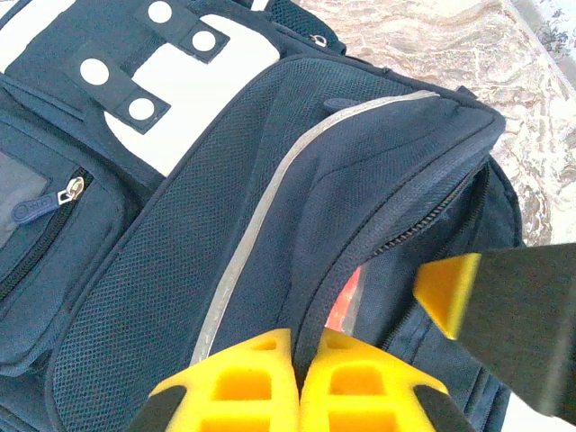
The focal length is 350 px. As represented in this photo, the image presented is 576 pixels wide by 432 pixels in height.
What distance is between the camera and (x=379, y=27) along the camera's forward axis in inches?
16.75

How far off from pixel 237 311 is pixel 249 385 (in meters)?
0.085

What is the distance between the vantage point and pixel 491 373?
4.91 inches

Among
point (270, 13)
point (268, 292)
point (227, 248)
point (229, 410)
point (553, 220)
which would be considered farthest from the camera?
point (553, 220)

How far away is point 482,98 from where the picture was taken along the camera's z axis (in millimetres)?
418

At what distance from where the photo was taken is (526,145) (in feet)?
1.333

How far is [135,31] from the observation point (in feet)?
0.749

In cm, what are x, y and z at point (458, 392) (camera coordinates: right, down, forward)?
(9.0, 9.5, 18.9)

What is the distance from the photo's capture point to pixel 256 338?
8.2cm

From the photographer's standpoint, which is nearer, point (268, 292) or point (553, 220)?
point (268, 292)

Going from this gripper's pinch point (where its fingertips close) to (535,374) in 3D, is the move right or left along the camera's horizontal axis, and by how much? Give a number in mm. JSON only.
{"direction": "right", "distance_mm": 79}

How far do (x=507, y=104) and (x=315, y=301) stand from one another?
0.456 metres

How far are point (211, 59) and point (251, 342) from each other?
0.194 meters

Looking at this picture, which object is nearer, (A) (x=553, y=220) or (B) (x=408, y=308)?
(B) (x=408, y=308)

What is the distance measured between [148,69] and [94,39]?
0.050 metres

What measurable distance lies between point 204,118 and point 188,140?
1.7cm

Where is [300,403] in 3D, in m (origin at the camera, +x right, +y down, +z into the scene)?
(0.001, 0.033, 0.061)

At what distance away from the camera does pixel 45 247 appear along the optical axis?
19.7cm

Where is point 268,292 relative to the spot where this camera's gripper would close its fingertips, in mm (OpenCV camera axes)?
(-11, -3, 57)

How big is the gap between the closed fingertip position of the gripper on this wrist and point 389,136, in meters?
0.073

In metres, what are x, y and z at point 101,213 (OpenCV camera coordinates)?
(-0.106, -0.002, 0.195)

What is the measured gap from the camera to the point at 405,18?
43.9 cm

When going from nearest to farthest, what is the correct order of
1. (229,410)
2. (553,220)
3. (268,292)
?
1. (229,410)
2. (268,292)
3. (553,220)

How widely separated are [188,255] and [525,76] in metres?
0.480

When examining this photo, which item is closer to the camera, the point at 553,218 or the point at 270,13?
the point at 270,13

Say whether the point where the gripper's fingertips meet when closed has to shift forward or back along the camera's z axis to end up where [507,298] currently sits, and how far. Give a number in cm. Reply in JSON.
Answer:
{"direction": "forward", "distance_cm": 3.3}

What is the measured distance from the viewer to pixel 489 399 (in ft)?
0.634
